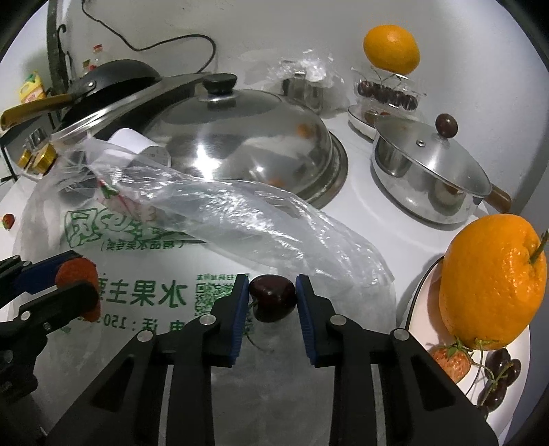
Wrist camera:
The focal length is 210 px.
Question: What's the distance between the dark cherry at (272, 297) and the surface at (370, 99)?
Answer: The 3D distance between the dark cherry at (272, 297) and the surface at (370, 99) comes to 0.336 metres.

Question: How far is the dark cherry at (272, 297) from where the picture was taken?
Answer: The camera is separated from the dark cherry at (272, 297) by 0.107 metres.

Question: How far into the scene is the surface at (173, 309), counting from the camera?
Answer: The distance between the lens and the surface at (173, 309) is 0.130 metres.

Question: Who's farther from the camera here, the surface at (370, 99) or the surface at (207, 79)?
Answer: Depth comparison of the surface at (370, 99) and the surface at (207, 79): the farther is the surface at (370, 99).

Question: How far does the surface at (428, 273) lie from the point of view of this shot?
Answer: The z-distance from the camera to the surface at (428, 273) is 0.110 metres.

Question: what is distance between the surface at (207, 79) and the surface at (332, 320)
Answer: The 3D distance between the surface at (207, 79) and the surface at (332, 320) comes to 0.258 metres.

